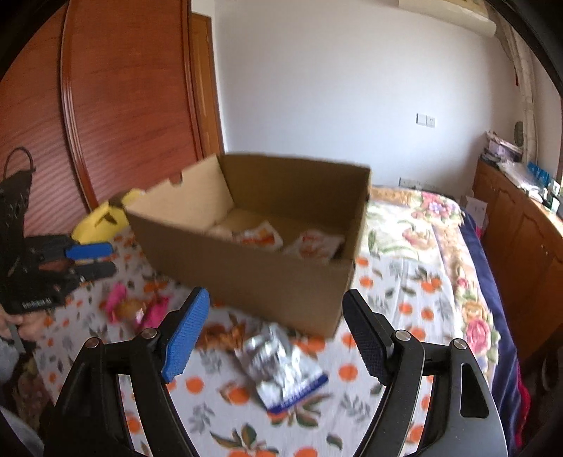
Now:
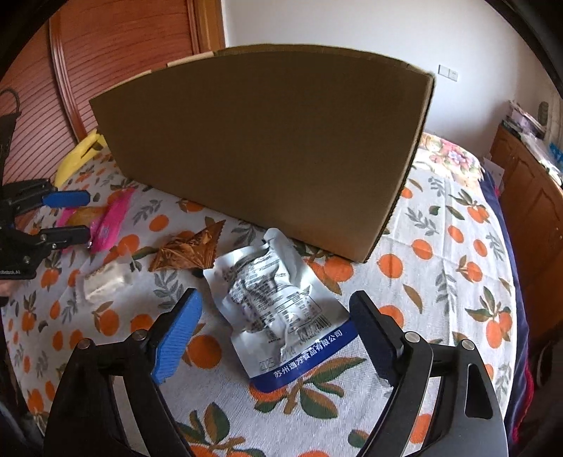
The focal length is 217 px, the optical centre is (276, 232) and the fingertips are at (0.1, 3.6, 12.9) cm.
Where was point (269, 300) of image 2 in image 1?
[274, 365]
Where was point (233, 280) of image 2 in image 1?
[253, 354]
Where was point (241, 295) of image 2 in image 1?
[259, 364]
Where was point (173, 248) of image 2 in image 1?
[213, 336]
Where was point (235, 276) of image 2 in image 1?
[254, 353]
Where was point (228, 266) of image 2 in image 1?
[250, 348]
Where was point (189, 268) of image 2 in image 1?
[224, 348]
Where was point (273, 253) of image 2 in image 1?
[275, 339]
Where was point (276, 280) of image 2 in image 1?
[278, 354]
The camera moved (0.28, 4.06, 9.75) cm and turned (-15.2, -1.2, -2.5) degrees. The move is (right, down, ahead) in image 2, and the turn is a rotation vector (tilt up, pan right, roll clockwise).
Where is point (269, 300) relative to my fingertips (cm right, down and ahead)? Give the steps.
In image 1: (274, 365)
Lens distortion: too large to triangulate
Depth ≈ 10.8 cm
Right of the camera = (x - centre x) * depth / focal length = (269 - 276) * 10.8 / 217 = -0.3 cm
Down from the camera = (y - centre y) * depth / focal length = (300 - 232) * 10.8 / 217 = 3.4 cm
Offset = (right, down, depth) - fingertips = (-0.3, 3.4, 10.8) - (0.1, 3.6, 12.9) = (-0.4, -0.2, -2.1) cm
Between the fingers? yes
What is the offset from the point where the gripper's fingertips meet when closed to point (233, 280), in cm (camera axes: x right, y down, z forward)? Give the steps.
In image 1: (253, 354)
Lens distortion: too large to triangulate
Depth ≈ 11.8 cm
Right of the camera = (x - centre x) * depth / focal length = (233 - 276) * 11.8 / 217 = -2.3 cm
Down from the camera = (y - centre y) * depth / focal length = (280 - 232) * 11.8 / 217 = 2.6 cm
Offset = (right, down, depth) - fingertips = (-2.3, 2.6, 11.8) - (0.1, 3.6, 12.9) = (-2.4, -1.0, -1.1) cm
Between the fingers? maybe
